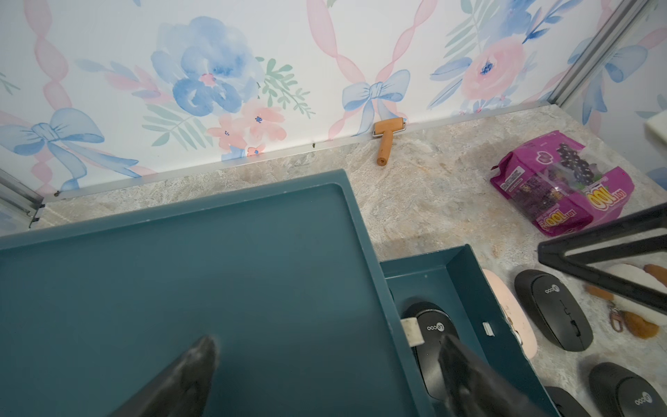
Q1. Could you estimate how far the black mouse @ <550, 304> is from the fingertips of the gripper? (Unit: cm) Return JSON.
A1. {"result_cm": 34.9}

